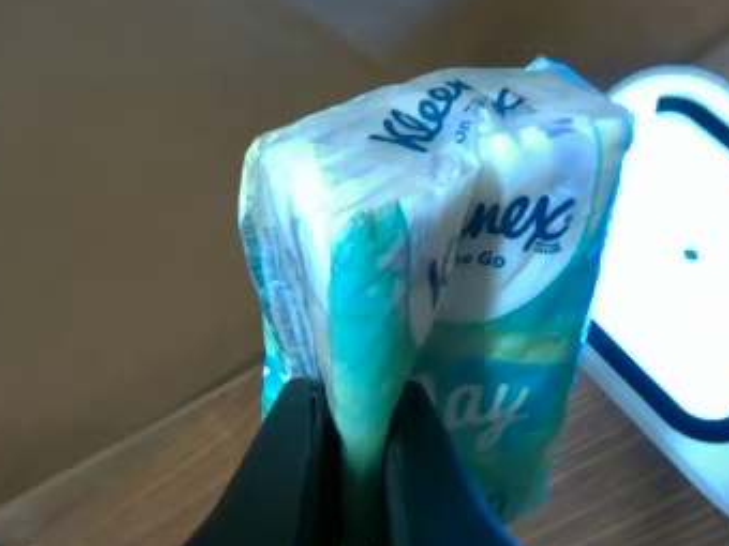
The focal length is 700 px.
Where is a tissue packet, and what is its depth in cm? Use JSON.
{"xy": [425, 198], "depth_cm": 7.6}
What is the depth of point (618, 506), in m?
0.258
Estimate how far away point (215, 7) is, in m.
0.205
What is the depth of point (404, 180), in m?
0.077
